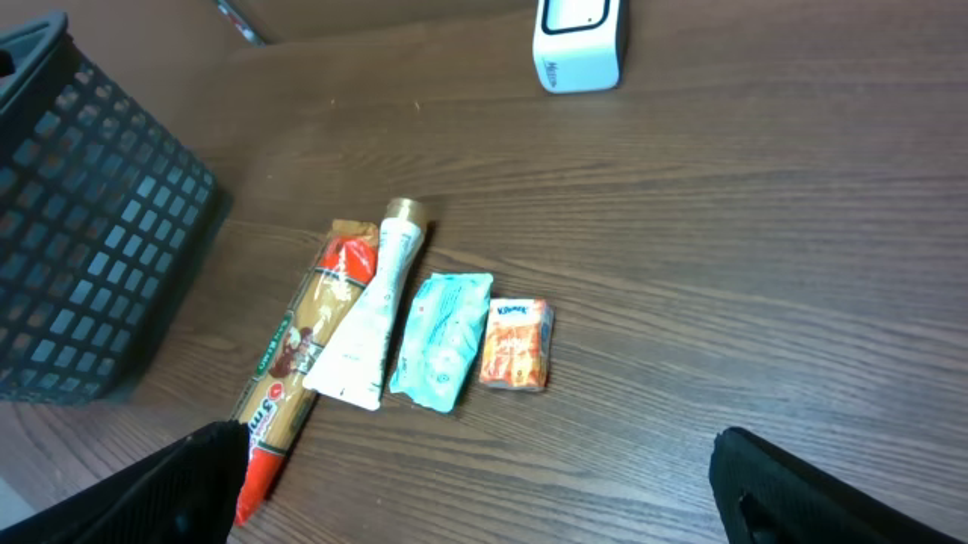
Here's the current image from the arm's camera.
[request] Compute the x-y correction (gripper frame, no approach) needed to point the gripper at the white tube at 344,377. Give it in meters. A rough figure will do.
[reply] left 0.13; down 0.22
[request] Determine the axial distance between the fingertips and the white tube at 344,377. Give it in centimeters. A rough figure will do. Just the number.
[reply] 31
